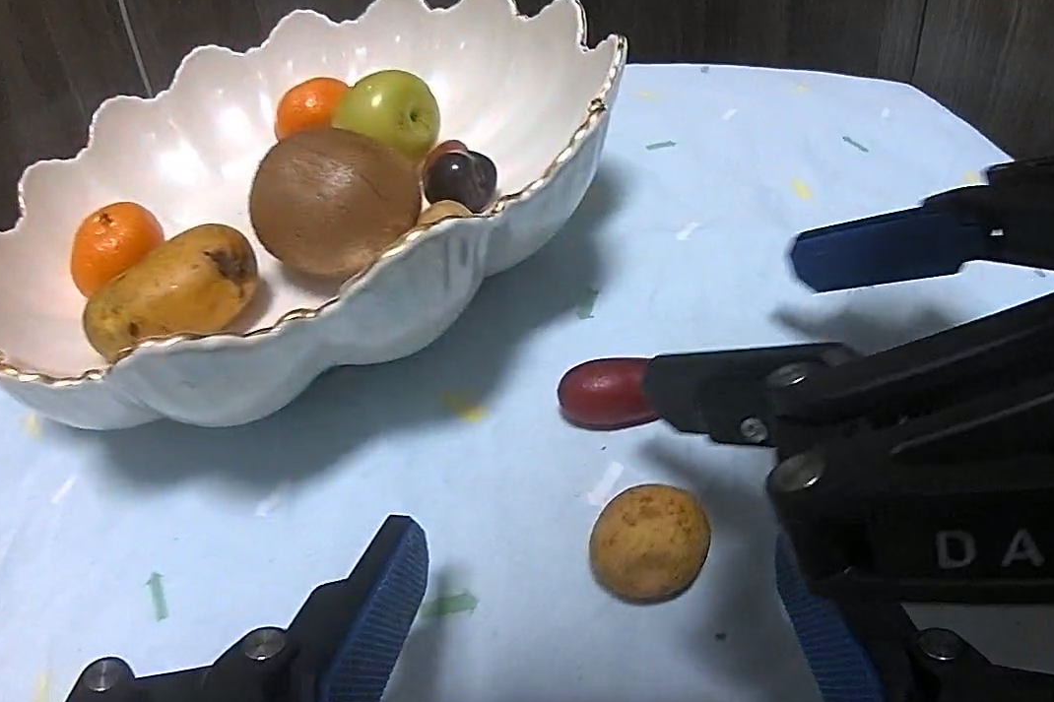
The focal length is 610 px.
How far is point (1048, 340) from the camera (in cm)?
6.9
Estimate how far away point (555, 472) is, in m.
0.159
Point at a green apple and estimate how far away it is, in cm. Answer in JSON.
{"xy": [391, 108], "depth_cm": 22.3}
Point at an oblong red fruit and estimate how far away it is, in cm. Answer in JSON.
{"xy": [599, 393], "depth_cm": 16.2}
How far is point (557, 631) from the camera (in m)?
0.130
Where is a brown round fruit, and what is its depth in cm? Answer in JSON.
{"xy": [331, 197], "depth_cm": 17.5}
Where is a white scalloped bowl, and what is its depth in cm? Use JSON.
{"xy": [522, 91], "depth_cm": 25.2}
